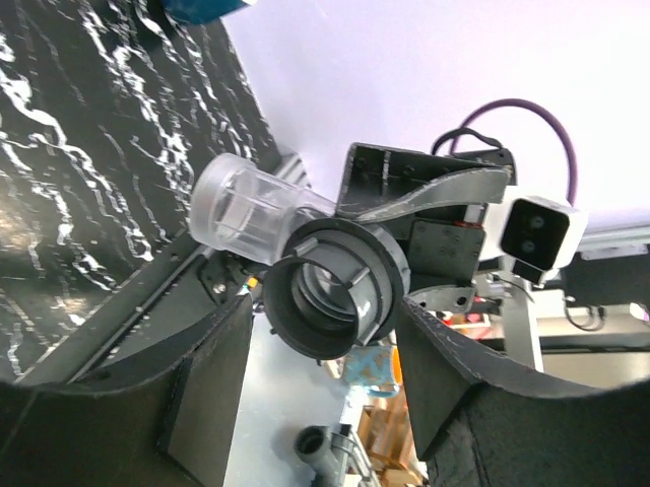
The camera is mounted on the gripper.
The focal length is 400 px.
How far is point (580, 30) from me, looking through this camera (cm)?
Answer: about 58.7 centimetres
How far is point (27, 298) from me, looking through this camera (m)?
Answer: about 0.330 metres
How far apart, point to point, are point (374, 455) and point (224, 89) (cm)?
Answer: about 250.3 centimetres
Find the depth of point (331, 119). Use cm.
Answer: about 76.6 centimetres
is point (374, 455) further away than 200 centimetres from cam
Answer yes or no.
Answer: yes
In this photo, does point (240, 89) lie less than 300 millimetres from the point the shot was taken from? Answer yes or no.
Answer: no
